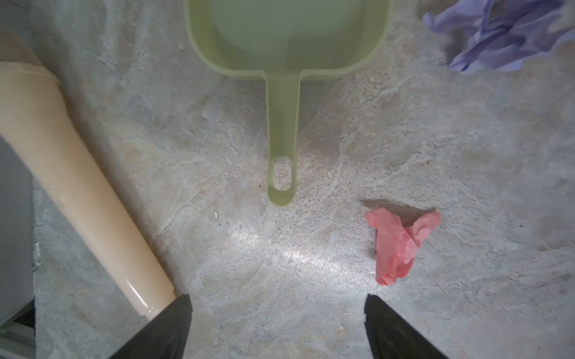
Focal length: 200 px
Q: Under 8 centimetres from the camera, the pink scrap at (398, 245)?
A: nope
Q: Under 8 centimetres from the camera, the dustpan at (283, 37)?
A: nope
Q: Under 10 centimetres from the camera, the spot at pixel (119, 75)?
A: nope
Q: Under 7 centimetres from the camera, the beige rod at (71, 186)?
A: nope
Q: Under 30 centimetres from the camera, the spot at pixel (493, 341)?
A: yep
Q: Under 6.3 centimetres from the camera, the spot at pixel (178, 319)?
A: nope
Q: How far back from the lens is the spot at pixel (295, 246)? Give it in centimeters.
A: 17.6 centimetres, roughly.
